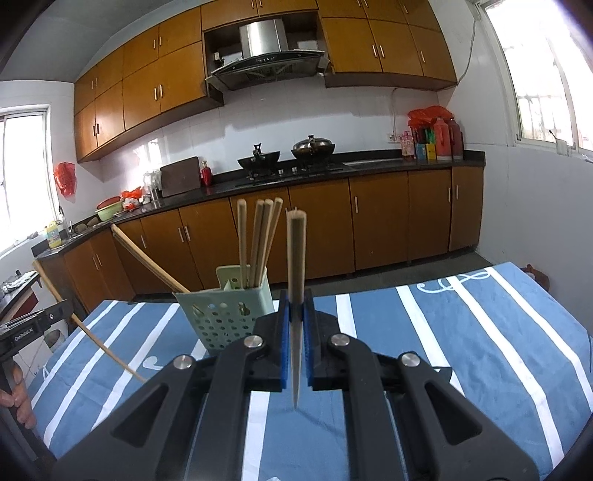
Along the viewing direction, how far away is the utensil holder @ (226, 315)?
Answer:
28.8 cm
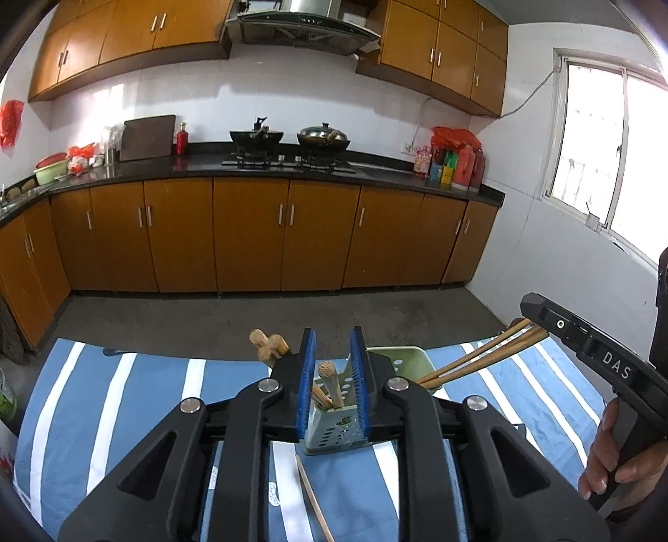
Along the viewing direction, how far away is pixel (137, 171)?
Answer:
97.8 cm
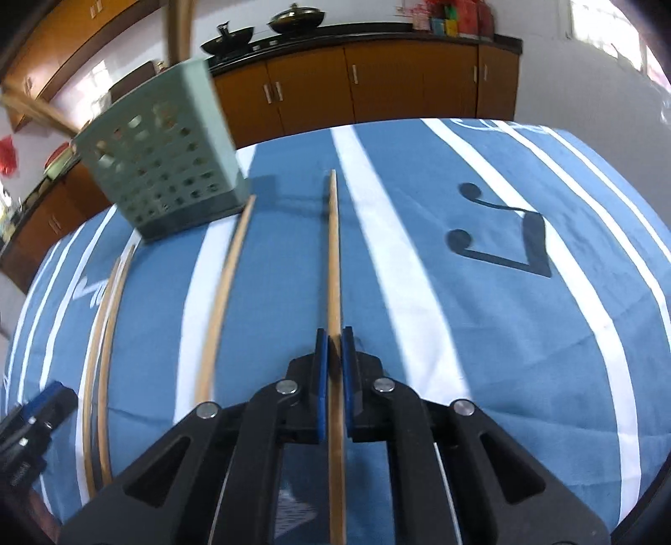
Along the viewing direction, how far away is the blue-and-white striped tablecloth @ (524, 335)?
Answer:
11.2 cm
